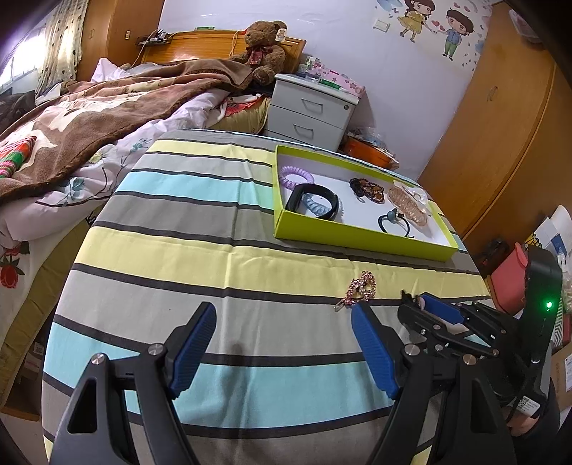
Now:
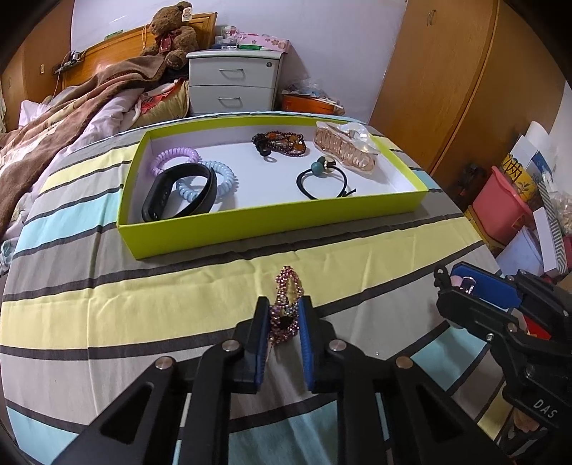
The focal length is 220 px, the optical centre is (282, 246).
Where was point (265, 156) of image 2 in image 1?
[358, 197]
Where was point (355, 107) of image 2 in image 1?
[407, 164]
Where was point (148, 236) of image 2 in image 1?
[300, 224]
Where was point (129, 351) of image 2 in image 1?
[268, 296]
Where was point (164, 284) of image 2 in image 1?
[298, 259]
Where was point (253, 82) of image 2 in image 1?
[328, 119]
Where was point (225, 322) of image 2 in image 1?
[337, 293]
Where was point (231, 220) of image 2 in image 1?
[352, 233]
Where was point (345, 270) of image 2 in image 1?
[402, 284]
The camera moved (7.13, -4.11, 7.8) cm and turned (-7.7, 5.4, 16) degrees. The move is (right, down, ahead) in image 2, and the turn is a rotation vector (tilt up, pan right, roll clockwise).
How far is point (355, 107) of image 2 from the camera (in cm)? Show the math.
In image 1: (407, 164)
Lens distortion: too large to triangulate
Depth by eye ≈ 117.1 cm
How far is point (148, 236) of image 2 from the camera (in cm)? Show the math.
In image 1: (300, 224)
Lens distortion: too large to triangulate
Depth by eye ≈ 11.8 cm
